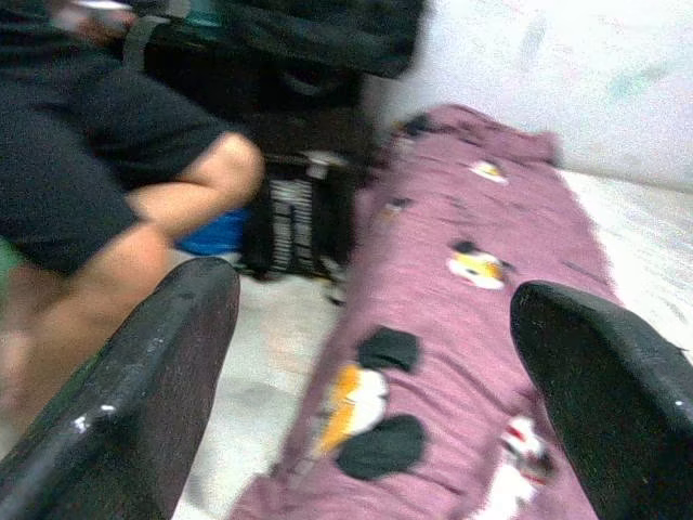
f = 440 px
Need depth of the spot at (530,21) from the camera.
roughly 1208 mm
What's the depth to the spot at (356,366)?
roughly 592 mm
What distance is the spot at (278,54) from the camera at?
roughly 974 mm
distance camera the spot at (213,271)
roughly 88 mm
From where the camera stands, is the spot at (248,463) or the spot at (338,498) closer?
the spot at (338,498)
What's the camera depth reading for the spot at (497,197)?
roughly 1018 mm
